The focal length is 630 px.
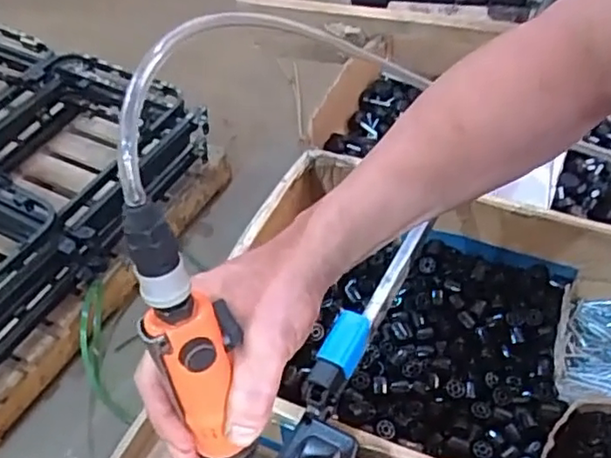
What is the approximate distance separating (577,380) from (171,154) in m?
1.34

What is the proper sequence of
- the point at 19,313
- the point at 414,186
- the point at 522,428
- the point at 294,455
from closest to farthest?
the point at 414,186, the point at 294,455, the point at 522,428, the point at 19,313

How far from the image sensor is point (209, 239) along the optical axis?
6.045 ft

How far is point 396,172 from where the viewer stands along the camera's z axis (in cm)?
39.4

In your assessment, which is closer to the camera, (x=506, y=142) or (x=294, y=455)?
(x=506, y=142)

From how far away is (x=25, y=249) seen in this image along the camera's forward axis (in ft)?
4.83

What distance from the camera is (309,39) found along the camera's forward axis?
1.09 m

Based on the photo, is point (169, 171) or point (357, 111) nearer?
point (357, 111)

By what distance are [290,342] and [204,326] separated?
0.183 feet

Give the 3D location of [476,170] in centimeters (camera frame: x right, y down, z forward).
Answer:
(11.3, -3.8, 41.9)

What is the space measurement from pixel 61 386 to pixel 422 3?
114.6cm

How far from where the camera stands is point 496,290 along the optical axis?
2.563 ft

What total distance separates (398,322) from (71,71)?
157.9cm

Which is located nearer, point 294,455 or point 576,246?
point 294,455

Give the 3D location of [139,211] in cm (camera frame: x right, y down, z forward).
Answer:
(-7.6, -0.8, 29.4)

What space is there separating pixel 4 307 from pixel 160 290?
136.8cm

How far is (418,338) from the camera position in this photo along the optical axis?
2.518 ft

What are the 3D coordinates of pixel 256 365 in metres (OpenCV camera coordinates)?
(-0.028, 0.079, 0.363)

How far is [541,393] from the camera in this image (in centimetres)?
67.7

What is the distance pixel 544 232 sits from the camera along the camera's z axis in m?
0.73

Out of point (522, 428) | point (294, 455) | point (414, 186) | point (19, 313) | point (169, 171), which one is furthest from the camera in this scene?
point (169, 171)

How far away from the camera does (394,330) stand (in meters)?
0.77

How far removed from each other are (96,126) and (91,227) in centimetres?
66.9
